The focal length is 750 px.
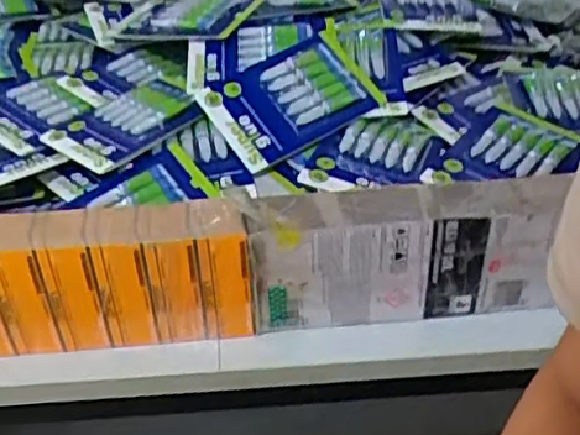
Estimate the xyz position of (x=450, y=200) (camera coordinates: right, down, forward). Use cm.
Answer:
(12.4, -1.3, 58.4)

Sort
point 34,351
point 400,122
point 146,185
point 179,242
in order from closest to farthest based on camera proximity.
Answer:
point 179,242, point 34,351, point 146,185, point 400,122

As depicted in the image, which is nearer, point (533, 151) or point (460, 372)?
point (460, 372)

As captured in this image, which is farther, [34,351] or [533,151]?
[533,151]

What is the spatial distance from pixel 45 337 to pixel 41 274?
0.073 meters

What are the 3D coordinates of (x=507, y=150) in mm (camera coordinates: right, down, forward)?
(216, -67, 753)

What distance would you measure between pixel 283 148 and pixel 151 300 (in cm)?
23.6

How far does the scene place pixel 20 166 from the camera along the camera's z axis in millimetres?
735

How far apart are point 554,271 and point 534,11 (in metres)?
0.724

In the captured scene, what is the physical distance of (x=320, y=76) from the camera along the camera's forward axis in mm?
792

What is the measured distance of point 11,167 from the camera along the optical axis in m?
0.731

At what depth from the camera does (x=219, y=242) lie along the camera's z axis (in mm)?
548

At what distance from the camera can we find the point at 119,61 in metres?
0.878

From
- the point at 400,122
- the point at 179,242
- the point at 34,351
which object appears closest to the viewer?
the point at 179,242

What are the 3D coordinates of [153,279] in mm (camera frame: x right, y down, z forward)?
(-105, 48, 580)

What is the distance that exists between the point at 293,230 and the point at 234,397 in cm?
15.5

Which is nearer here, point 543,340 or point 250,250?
point 250,250

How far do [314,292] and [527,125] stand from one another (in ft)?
1.062

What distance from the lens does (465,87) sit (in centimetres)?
87.3

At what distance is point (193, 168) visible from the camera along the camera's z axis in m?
0.735

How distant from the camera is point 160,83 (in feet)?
2.752

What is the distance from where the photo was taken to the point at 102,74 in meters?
0.872

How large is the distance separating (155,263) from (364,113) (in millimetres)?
314
